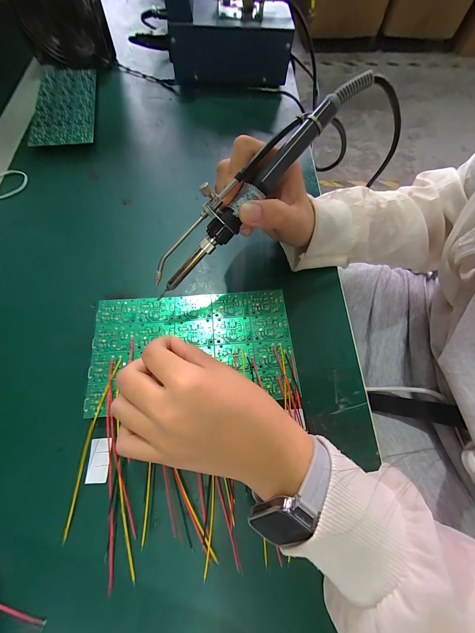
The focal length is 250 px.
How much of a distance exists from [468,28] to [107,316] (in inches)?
98.55

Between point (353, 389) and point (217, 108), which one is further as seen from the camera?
point (217, 108)

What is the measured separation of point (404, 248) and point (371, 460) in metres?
0.231

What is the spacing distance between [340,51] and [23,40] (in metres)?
1.633

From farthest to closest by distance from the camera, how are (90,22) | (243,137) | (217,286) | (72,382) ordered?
(90,22) > (217,286) > (72,382) > (243,137)

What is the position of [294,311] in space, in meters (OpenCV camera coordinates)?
(0.057, -0.005, 0.250)

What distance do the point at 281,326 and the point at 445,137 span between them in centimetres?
209.9

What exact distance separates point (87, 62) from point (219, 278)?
457 millimetres

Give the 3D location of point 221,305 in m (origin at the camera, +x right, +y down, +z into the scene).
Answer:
(-0.015, -0.011, 0.237)

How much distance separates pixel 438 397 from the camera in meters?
0.299

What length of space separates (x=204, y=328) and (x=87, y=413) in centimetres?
11.4

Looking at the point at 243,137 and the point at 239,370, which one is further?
the point at 239,370

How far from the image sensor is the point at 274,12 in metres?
0.332

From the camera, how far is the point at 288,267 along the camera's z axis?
26.9cm

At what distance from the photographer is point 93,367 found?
20.8cm

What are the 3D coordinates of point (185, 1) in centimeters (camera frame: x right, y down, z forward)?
(-7.4, -44.6, 35.0)

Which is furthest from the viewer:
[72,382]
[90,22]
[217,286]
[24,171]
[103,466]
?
[90,22]

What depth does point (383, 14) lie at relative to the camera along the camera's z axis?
1.521 m

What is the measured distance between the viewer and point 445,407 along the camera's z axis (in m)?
0.287

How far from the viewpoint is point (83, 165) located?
309 mm

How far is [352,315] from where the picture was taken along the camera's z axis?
401 mm

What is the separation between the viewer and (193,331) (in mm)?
225

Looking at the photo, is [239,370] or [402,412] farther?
[402,412]
